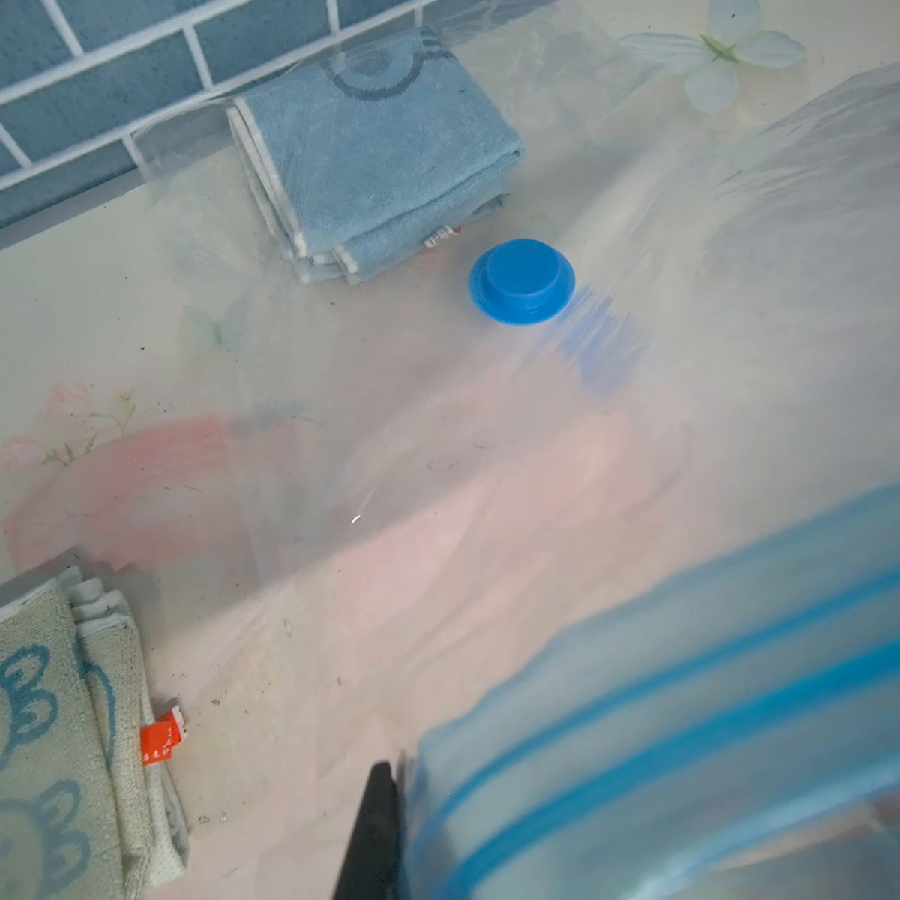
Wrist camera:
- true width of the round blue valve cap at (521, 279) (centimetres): 5.8
